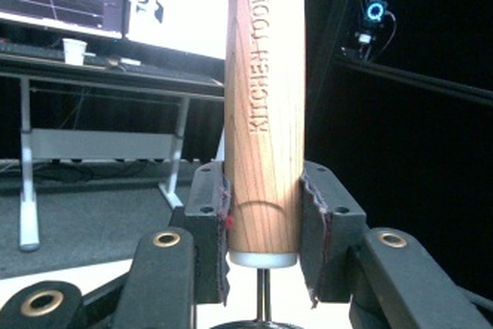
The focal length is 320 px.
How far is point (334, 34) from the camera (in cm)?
116.8
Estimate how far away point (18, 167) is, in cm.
179.3
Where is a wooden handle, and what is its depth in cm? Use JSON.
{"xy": [263, 125], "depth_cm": 9.4}
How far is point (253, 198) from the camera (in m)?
0.095
